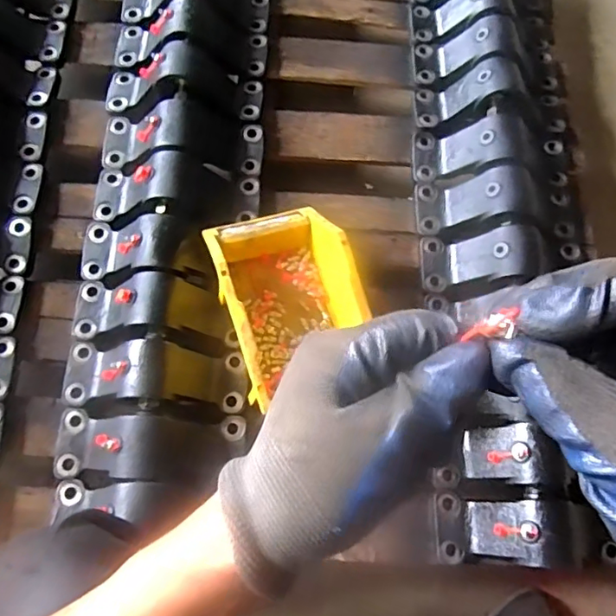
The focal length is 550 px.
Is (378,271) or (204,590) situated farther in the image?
(378,271)

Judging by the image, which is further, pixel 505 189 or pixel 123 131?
pixel 123 131

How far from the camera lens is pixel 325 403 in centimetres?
22.0

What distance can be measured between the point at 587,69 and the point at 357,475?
107.2 centimetres

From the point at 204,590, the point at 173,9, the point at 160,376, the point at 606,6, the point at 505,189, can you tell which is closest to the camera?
the point at 204,590

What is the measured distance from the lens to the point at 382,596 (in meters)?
0.742

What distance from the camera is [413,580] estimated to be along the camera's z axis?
74.8 cm

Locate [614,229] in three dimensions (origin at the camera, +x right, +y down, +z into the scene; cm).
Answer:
(51.4, -13.1, 91.8)

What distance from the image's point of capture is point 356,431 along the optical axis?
213mm

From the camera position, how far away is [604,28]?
3.321 feet

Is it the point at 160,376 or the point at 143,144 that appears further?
the point at 143,144

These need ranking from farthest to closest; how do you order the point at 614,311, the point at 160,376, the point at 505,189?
the point at 505,189 → the point at 160,376 → the point at 614,311

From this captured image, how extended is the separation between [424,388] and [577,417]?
0.183 ft

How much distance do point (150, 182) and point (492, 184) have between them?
1.458ft

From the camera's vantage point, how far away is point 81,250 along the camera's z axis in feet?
2.444

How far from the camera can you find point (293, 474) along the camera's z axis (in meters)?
0.213

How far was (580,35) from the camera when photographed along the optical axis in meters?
1.017

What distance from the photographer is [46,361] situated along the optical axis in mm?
713

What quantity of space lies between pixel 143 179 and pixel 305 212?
0.213m

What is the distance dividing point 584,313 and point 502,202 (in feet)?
1.798

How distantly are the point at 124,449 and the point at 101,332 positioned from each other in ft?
0.553

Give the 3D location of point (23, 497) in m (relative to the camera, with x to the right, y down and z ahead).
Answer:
(-0.333, 0.223, 0.643)

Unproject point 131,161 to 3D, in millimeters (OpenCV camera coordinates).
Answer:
(-252, -210, 784)
